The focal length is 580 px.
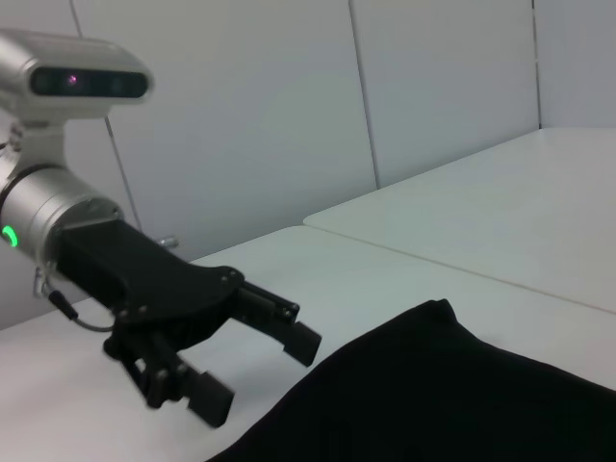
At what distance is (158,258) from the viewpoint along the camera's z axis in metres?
0.377

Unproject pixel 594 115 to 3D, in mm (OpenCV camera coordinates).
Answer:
(512, -213, 1075)

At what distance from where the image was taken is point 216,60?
80.4cm

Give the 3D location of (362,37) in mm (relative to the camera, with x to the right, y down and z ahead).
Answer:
(76, -308, 923)

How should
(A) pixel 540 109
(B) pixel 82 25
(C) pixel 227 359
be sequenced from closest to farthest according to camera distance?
(C) pixel 227 359
(B) pixel 82 25
(A) pixel 540 109

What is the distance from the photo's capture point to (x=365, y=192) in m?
0.974

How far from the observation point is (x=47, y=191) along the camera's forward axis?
1.279 feet

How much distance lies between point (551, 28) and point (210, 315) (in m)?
0.982

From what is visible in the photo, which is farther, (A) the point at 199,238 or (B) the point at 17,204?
(A) the point at 199,238

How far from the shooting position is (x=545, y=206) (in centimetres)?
73.5

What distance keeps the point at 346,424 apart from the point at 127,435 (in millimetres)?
170

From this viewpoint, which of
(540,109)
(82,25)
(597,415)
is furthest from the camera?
(540,109)

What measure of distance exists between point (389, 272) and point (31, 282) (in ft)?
1.447

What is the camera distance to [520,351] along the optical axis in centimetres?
43.5

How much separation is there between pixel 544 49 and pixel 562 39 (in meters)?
0.039

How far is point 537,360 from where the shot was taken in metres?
0.420

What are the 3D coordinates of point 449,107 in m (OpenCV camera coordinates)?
(0.240, -0.223, 1.041)

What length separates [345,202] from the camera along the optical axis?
0.934m

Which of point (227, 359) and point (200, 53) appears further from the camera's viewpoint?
point (200, 53)

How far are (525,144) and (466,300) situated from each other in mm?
637

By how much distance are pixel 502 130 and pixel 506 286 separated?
0.655 metres

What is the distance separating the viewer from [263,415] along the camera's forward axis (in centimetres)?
42.0
